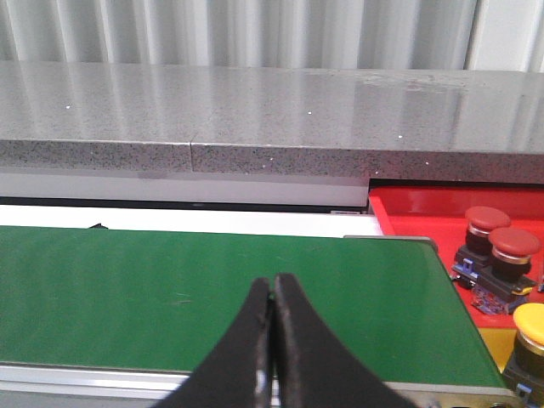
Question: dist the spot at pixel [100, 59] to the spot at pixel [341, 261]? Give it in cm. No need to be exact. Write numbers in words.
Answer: eighty-nine centimetres

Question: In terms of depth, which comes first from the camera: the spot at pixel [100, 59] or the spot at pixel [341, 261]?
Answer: the spot at pixel [341, 261]

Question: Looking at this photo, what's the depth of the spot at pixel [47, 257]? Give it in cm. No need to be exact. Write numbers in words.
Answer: thirty-three centimetres

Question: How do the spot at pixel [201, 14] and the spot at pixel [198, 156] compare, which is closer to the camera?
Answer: the spot at pixel [198, 156]

